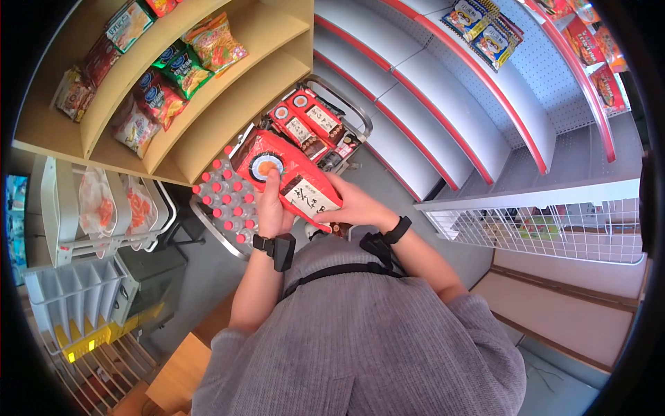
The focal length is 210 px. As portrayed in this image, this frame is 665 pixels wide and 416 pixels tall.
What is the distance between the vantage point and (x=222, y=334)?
1.004 feet

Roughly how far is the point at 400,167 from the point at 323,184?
3.804 feet

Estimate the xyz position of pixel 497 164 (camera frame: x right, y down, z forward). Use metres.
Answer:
(0.845, -0.203, 0.833)

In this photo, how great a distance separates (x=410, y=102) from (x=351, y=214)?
0.987 meters

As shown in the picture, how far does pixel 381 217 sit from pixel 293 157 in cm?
19.8

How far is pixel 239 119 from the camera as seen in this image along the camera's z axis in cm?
90.0

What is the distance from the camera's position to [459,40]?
0.439 m

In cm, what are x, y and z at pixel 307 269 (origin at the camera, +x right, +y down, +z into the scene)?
(-5.2, 13.4, 42.9)

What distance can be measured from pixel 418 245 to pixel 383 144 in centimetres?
114.1

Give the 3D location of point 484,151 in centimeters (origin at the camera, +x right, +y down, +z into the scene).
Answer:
(75.1, -26.0, 82.5)

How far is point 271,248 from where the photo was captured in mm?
375

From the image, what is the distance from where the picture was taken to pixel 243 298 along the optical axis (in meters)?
0.362

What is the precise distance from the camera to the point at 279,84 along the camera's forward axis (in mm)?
887

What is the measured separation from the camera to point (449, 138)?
107.9 centimetres

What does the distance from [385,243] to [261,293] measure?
0.264 m

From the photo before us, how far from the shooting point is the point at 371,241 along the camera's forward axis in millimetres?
428

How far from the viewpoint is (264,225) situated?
1.266 ft

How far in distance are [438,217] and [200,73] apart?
61.54 inches
